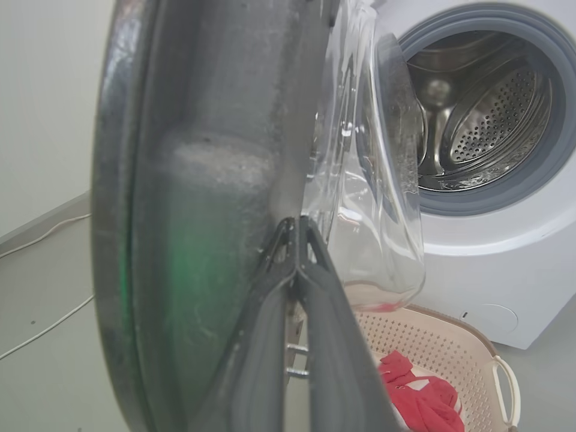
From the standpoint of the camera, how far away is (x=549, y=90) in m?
0.413

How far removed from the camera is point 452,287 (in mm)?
607

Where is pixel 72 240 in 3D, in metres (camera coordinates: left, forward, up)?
(0.673, 0.939, -0.078)

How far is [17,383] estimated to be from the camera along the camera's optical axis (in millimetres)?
575

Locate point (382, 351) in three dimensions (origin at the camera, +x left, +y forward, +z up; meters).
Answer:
(-0.206, 0.635, -0.297)

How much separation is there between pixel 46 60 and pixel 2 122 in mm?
194

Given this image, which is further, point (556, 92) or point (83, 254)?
point (83, 254)

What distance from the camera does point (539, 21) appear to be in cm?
36.1

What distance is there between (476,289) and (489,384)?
0.595 feet

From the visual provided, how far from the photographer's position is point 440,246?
0.579m

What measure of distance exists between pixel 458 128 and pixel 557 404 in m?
0.697

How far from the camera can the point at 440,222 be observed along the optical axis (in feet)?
1.838

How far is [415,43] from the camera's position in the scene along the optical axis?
430mm

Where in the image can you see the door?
[192, 210]

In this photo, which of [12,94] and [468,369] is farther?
[12,94]

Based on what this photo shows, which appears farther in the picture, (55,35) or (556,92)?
(55,35)

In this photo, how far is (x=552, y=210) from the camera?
1.568 ft

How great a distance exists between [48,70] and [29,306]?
1.988 ft
